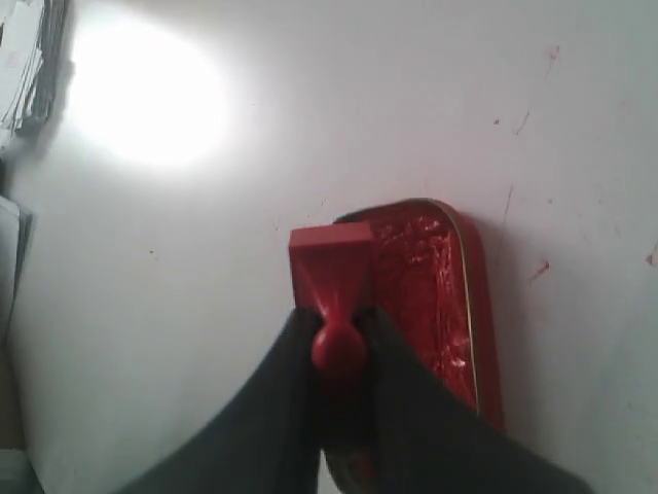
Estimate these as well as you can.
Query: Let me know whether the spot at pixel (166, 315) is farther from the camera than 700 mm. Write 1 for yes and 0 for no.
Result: 0
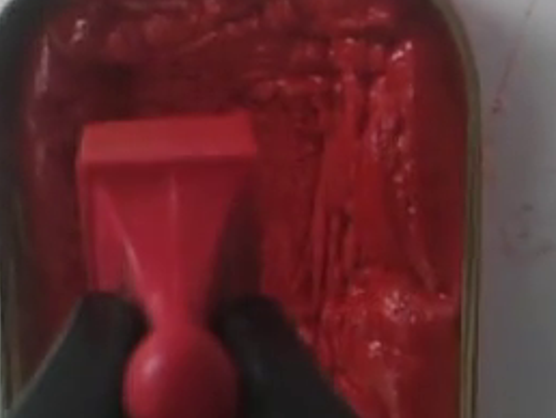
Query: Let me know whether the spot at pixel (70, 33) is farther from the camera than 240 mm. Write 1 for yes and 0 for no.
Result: 0
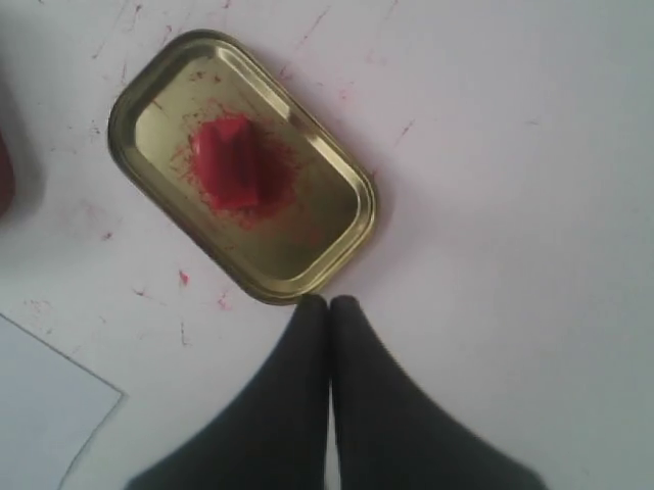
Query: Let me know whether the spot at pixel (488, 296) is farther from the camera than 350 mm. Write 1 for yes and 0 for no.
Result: 0
